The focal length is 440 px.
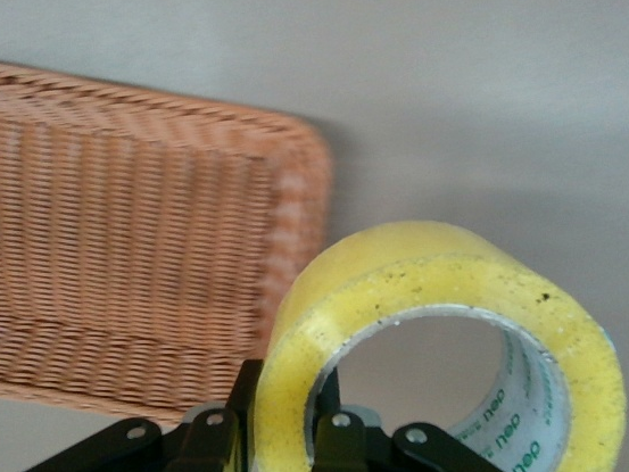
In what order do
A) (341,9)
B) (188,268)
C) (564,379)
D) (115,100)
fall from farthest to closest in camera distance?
(188,268) > (341,9) > (115,100) > (564,379)

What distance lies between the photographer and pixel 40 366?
1.168ft

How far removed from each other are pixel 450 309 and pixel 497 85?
260 millimetres

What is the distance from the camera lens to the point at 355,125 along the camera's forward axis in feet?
1.09

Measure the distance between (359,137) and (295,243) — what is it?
0.10m

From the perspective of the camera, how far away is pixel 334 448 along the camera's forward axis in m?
0.11

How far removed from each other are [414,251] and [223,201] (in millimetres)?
245

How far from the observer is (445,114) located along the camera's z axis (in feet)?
1.08

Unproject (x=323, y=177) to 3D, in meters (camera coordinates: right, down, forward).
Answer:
(0.006, -0.037, 0.285)

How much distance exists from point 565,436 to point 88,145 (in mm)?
346

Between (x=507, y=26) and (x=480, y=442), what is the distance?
10.99 inches

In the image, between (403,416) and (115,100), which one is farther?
(403,416)

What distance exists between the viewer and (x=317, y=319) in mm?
123

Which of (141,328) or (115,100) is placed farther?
(141,328)

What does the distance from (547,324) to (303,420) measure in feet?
0.24

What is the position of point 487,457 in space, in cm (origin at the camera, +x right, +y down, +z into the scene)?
(6.4, 8.3, 16.3)

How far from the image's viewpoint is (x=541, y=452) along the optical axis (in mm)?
140

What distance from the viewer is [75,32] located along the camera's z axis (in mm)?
314

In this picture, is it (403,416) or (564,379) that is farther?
(403,416)

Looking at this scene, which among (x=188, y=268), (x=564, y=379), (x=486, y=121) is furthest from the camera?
(x=188, y=268)

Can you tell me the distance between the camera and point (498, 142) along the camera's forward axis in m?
0.34

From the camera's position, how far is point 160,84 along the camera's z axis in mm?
324

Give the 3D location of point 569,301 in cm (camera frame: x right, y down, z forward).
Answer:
(6.9, 1.8, 11.8)
